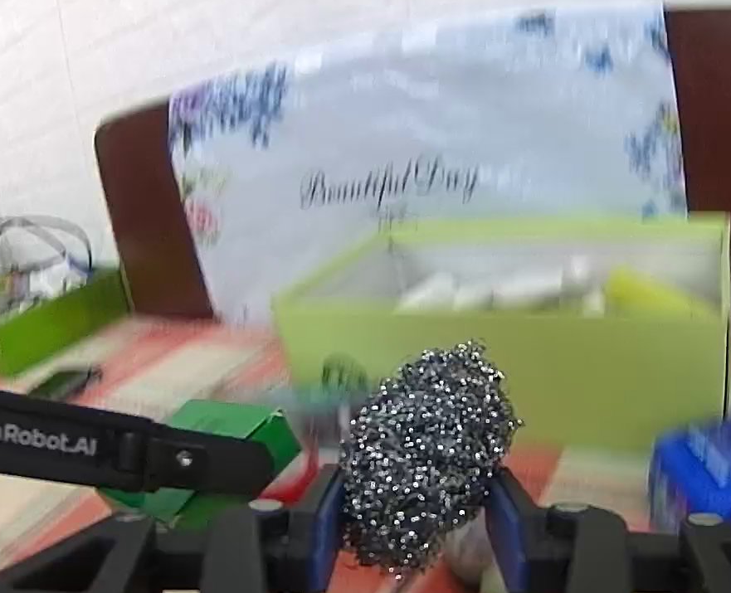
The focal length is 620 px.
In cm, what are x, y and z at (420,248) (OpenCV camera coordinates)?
(4.5, -4.0, 51.0)

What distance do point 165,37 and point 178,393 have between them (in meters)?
0.384

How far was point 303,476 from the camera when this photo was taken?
0.337 m

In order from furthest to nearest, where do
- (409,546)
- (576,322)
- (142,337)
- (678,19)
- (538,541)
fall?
(142,337) → (678,19) → (576,322) → (409,546) → (538,541)

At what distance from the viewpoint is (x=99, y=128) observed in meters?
0.700

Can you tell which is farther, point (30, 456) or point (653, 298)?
point (653, 298)

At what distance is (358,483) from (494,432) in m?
0.032

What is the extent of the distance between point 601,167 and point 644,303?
0.473 ft

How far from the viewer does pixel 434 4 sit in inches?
17.95

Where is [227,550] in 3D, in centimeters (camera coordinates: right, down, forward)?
(-2.0, 3.5, 8.0)

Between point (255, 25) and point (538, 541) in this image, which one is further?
point (255, 25)

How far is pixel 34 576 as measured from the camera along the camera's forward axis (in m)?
0.069

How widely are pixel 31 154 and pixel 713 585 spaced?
97.8cm

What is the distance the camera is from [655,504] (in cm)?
25.3

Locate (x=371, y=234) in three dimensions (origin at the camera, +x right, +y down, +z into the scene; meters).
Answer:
(0.005, -0.054, 0.537)

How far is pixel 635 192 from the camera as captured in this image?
407 mm

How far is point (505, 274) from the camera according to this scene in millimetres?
476

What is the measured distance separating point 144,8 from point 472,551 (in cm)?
63.9

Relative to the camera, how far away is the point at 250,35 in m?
0.555

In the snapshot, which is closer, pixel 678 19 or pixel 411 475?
pixel 411 475

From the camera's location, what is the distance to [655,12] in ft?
1.167

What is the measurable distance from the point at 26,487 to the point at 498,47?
19.16 inches

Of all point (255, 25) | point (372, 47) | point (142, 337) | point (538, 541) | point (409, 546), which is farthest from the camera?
point (142, 337)
